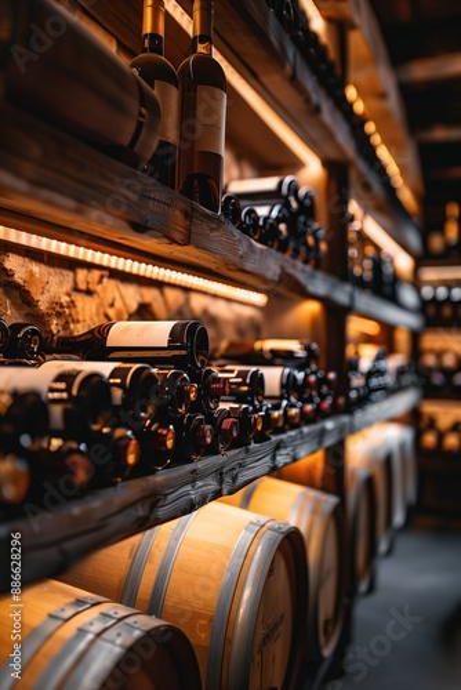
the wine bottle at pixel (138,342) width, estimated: 0.2 feet
